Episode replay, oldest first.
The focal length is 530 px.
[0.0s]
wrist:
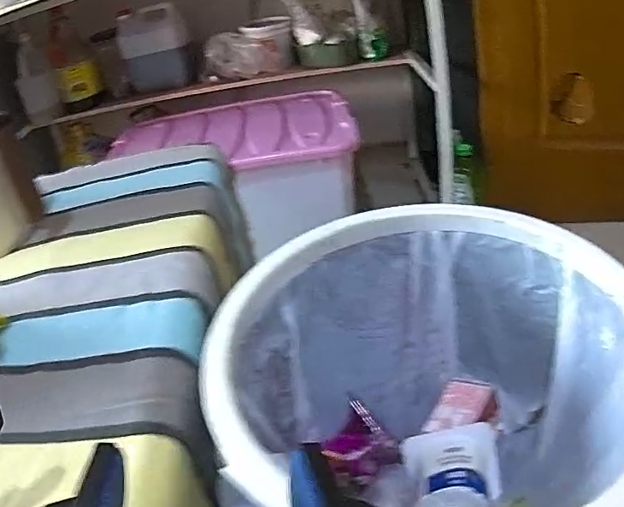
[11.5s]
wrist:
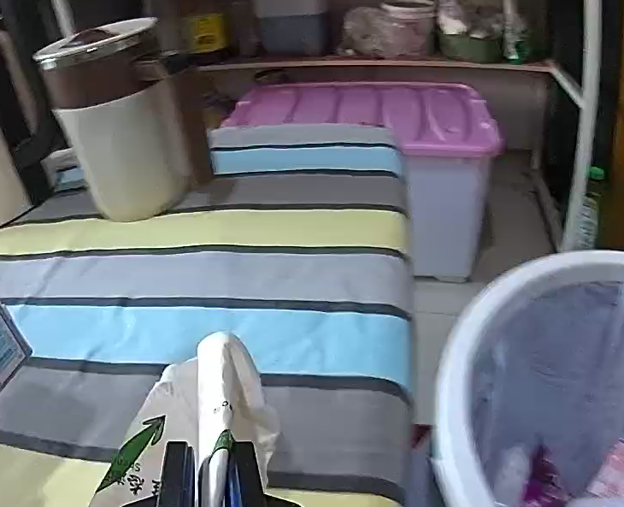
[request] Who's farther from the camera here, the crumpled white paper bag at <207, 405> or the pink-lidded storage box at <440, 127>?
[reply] The pink-lidded storage box.
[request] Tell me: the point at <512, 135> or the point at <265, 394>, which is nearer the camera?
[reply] The point at <265, 394>.
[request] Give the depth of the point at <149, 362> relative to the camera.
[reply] 246 mm.
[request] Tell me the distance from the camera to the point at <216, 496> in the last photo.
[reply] 99 mm.
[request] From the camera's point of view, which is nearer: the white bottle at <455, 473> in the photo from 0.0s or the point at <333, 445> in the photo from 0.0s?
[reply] The white bottle at <455, 473> in the photo from 0.0s.
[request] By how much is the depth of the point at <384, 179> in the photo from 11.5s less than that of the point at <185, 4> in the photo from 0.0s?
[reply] 845 mm.
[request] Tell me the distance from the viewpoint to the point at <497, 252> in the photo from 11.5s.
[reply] 1169 mm.
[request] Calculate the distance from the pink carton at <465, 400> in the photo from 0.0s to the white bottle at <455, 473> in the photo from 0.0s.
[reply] 77 mm.
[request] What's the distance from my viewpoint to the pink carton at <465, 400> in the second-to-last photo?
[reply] 350 mm.
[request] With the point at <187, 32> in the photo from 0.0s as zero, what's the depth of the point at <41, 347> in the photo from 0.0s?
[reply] -974 mm.
